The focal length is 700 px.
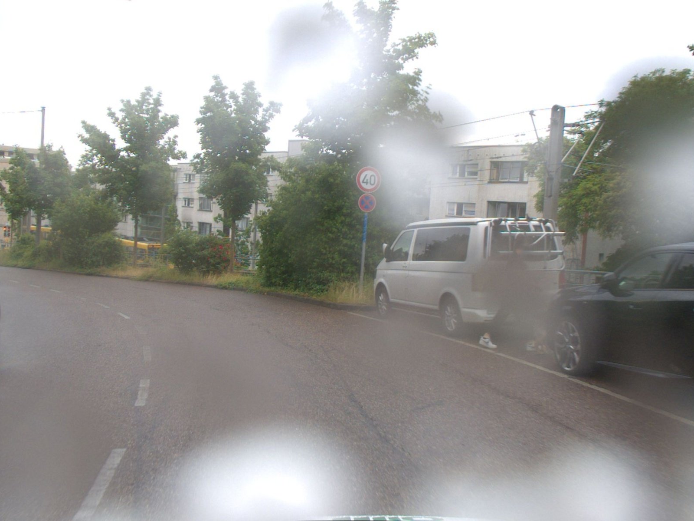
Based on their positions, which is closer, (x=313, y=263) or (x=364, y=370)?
(x=364, y=370)

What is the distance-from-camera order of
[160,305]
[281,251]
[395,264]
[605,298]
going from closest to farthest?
1. [605,298]
2. [395,264]
3. [160,305]
4. [281,251]

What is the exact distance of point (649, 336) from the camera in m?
7.14

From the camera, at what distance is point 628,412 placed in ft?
22.0

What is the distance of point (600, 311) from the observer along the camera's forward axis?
8.09 m

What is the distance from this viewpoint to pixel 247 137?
83.4 ft

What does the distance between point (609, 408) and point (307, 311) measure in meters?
10.2

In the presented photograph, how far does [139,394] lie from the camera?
24.8 feet

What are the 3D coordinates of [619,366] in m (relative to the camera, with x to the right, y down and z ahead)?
(3.02, 1.11, 7.76)

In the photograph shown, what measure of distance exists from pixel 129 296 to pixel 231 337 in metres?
10.8

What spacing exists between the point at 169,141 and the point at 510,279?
2375cm

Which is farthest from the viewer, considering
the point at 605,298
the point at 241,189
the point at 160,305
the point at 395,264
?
the point at 241,189

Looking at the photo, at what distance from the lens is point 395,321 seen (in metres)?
14.4

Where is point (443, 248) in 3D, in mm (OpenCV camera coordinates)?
(1714, -213, 12497)

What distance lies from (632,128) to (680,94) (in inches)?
105

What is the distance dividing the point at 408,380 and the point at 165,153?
25527 mm

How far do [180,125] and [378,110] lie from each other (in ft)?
49.9

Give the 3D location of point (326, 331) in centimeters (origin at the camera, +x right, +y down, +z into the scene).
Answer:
(-38, 125, 1294)

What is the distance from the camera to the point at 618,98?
33686 mm

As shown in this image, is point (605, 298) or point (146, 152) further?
point (146, 152)

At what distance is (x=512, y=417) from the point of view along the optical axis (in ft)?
21.6

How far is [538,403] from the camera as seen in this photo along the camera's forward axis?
7.14 m

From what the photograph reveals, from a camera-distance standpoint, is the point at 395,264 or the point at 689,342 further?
the point at 395,264
